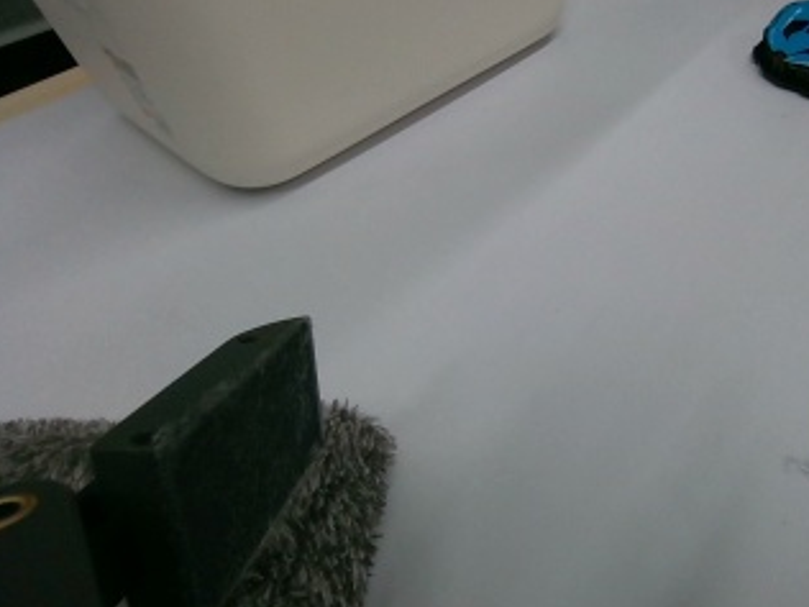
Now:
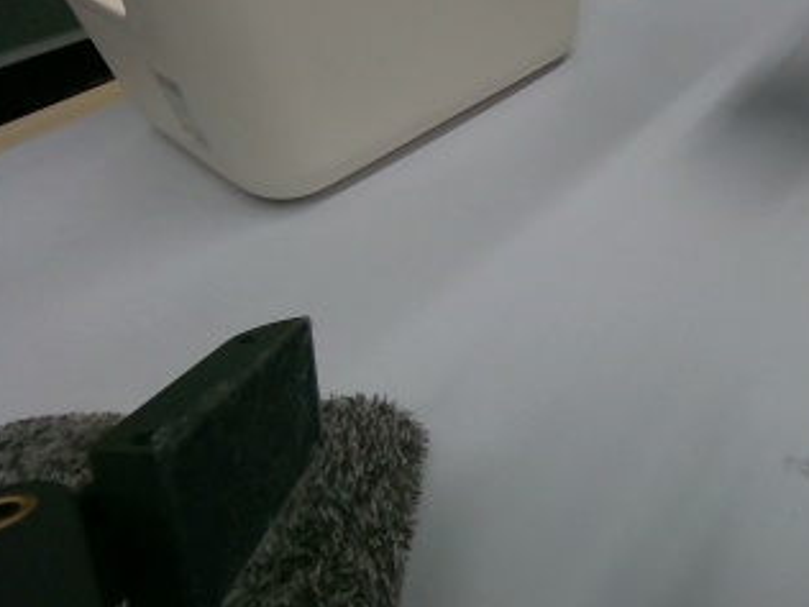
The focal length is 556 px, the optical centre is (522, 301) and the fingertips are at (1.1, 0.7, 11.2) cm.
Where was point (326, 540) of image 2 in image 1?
[277, 562]
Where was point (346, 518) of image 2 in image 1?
[300, 536]
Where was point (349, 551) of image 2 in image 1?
[302, 573]
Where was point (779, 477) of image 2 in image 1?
[777, 478]
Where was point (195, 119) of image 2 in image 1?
[154, 104]
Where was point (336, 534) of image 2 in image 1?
[288, 554]
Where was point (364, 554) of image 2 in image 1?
[319, 575]
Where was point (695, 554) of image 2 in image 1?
[683, 562]
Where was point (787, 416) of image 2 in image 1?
[784, 415]
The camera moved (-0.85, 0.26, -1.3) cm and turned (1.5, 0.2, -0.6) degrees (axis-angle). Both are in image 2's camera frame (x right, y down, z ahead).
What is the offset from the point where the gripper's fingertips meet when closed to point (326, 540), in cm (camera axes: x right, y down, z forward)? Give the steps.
Match in image 1: (277, 562)
Lens distortion: small
Without the rotation = (277, 562) rotated by (-1.5, -0.2, 0.6) degrees = (269, 578)
Shift in x = 269 - 326 = -57 px
Pixels from centre = 269 - 522 = -253 px
Depth = (focal length * move right - pixels from centre * move ahead) / shift = (556 * (-0.85) - (-253) * (-1.3)) / (-57) = (-472.6 - 328.9) / (-57) = -801.5 / (-57) = 14.1 cm
Right of the camera = (x - centre x) * depth / focal length = (326 - 522) * 14.1 / 556 = -5.0 cm
Down from the camera = (y - centre y) * depth / focal length = (540 - 301) * 14.1 / 556 = 6.1 cm
From the fingertips = (right, down, depth) - fingertips = (-5.0, 6.1, 14.1) - (1.1, 0.7, 11.2) = (-6.1, 5.4, 2.9) cm
Between the fingers? no
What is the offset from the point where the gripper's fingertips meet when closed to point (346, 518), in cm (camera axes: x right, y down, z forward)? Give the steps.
Match in image 1: (300, 536)
Lens distortion: small
Without the rotation = (300, 536) rotated by (-1.5, -0.2, 0.6) degrees = (293, 551)
Shift in x = 293 - 346 = -53 px
Pixels from centre = 293 - 522 = -229 px
Depth = (focal length * move right - pixels from centre * move ahead) / shift = (556 * (-0.85) - (-229) * (-1.3)) / (-53) = (-472.6 - 297.7) / (-53) = -770.3 / (-53) = 14.5 cm
Right of the camera = (x - centre x) * depth / focal length = (346 - 522) * 14.5 / 556 = -4.6 cm
Down from the camera = (y - centre y) * depth / focal length = (518 - 301) * 14.5 / 556 = 5.7 cm
From the fingertips = (right, down, depth) - fingertips = (-4.6, 5.7, 14.5) - (1.1, 0.7, 11.2) = (-5.7, 5.0, 3.3) cm
Between the fingers? no
